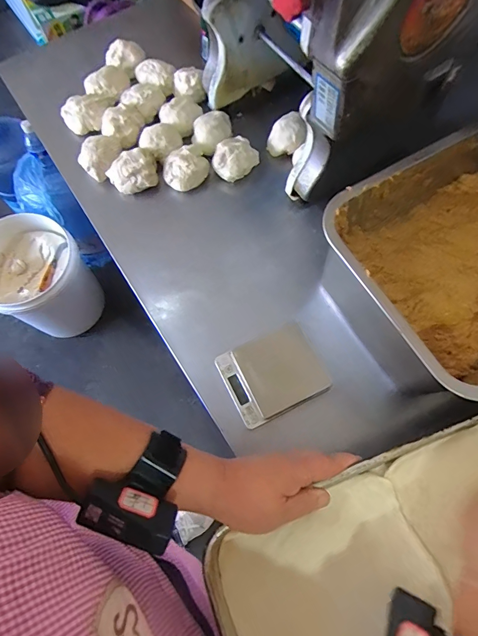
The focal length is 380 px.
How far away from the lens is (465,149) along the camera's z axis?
479 mm

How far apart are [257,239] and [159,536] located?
0.432 meters

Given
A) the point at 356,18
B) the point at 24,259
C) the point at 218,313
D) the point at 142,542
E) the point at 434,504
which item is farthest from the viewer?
the point at 24,259

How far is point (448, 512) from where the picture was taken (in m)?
0.358

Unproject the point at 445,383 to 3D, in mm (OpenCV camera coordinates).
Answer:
(203, 65, 370)

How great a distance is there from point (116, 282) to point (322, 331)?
1.051 metres

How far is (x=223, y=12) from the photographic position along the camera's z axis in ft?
1.699

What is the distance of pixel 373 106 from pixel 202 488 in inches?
17.36

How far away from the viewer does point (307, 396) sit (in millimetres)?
480

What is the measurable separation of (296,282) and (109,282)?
102.0cm

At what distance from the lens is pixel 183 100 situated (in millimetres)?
634

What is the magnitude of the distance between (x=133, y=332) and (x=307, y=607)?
1093 millimetres

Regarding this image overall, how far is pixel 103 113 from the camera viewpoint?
2.078ft

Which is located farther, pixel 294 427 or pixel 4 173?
pixel 4 173

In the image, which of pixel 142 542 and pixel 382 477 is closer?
pixel 142 542

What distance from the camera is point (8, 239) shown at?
1.135 m

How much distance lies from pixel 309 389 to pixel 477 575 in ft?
0.782

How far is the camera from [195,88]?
648mm

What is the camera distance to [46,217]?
3.627 ft

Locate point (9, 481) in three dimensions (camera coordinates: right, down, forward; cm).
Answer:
(-16.5, 11.8, 27.1)

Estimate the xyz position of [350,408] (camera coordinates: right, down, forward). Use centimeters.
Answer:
(14.8, 12.0, 49.8)

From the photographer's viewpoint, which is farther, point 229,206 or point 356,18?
point 229,206

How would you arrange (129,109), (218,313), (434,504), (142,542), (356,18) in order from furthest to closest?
(129,109)
(218,313)
(434,504)
(356,18)
(142,542)
